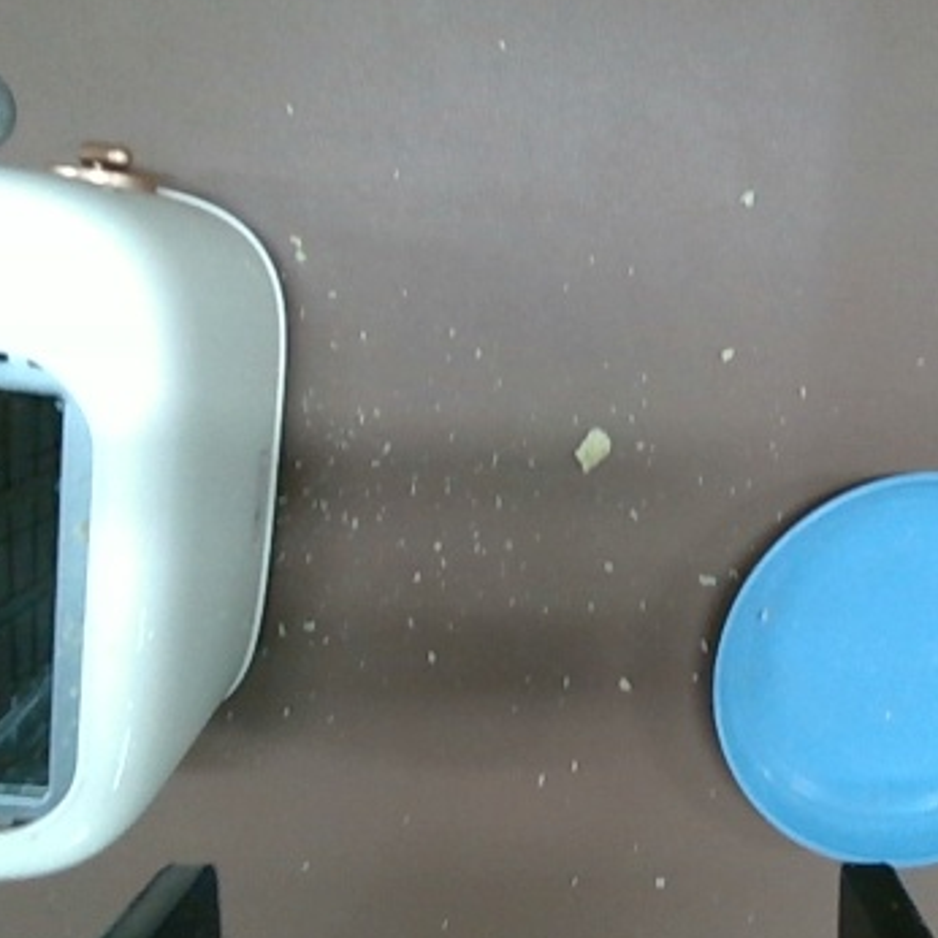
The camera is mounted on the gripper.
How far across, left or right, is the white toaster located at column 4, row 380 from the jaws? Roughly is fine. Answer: left: 16 cm
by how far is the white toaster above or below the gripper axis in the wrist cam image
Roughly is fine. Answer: up: 8 cm
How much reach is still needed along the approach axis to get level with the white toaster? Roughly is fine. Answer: about 14 cm
